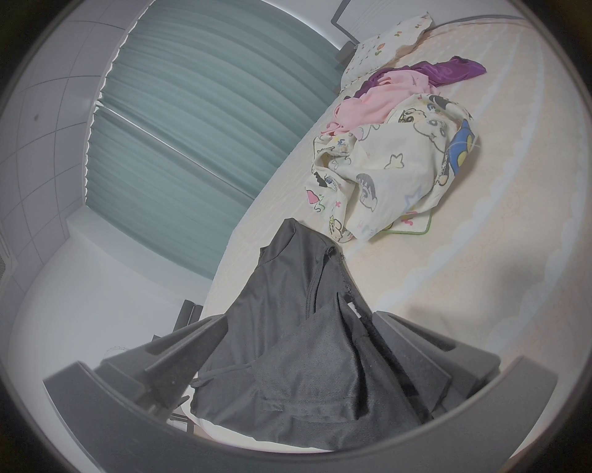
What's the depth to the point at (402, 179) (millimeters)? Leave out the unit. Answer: 114
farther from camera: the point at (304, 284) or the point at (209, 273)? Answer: point at (209, 273)
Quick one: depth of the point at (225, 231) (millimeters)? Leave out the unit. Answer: 1935
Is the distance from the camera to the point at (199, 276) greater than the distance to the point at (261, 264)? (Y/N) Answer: Y
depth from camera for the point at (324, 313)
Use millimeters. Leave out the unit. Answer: 150
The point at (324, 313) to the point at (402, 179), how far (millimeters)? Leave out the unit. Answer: 144
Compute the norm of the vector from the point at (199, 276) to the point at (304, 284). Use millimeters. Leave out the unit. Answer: 2739
